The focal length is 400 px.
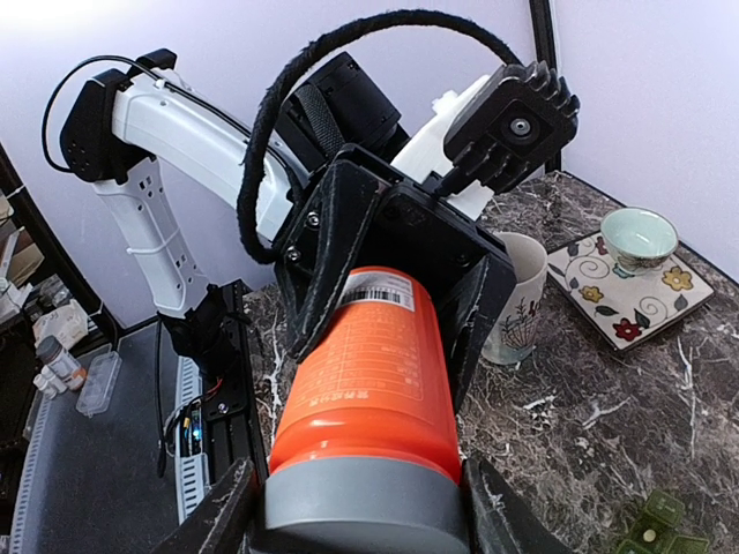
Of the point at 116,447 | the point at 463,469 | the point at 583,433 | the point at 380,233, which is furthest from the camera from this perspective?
the point at 116,447

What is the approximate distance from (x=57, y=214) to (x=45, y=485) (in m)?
0.464

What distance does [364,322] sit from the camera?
0.397 ft

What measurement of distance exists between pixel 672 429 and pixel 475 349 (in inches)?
14.39

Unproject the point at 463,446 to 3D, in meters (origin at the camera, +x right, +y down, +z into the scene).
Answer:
(0.112, 0.180, 0.389)

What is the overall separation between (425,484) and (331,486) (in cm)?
1.9

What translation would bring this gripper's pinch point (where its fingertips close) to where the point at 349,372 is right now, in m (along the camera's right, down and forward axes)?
(-0.003, -0.028, 0.007)

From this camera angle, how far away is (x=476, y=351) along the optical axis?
0.477 feet

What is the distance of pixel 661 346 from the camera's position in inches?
15.42

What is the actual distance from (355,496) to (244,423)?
1.516ft

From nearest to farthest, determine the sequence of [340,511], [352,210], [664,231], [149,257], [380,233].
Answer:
[340,511] → [352,210] → [380,233] → [149,257] → [664,231]

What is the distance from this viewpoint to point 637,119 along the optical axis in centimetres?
52.3

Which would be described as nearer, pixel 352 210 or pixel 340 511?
pixel 340 511

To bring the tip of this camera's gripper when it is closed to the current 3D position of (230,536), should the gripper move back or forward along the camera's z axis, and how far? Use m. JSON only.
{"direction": "back", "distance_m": 0.028}

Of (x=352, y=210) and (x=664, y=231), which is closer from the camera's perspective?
(x=352, y=210)

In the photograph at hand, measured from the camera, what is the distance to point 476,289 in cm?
15.9

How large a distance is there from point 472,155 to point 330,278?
74mm

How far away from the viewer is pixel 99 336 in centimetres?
72.2

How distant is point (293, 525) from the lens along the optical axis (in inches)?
2.54

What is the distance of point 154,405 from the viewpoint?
536mm

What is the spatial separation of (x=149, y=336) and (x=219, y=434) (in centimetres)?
31.2

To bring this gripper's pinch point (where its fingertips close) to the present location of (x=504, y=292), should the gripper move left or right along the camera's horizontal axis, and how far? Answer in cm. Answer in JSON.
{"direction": "right", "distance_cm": 6.3}

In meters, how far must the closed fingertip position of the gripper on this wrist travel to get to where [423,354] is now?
0.040

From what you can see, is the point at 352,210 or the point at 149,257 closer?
the point at 352,210

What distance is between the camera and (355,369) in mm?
101

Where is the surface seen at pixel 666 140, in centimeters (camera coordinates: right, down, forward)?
(50.0, -22.4, 48.1)

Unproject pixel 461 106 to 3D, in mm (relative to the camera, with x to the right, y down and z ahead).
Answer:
(43, -72, 153)
